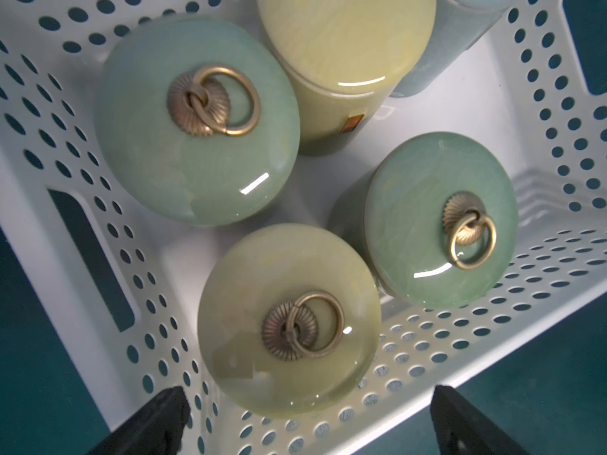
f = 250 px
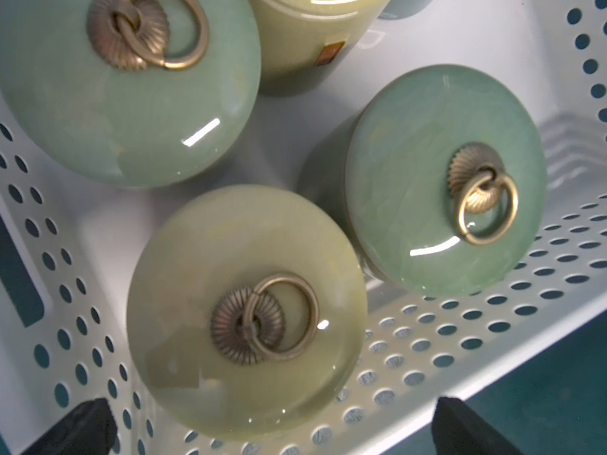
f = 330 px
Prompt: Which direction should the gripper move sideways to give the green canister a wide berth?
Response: left

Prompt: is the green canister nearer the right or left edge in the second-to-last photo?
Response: right

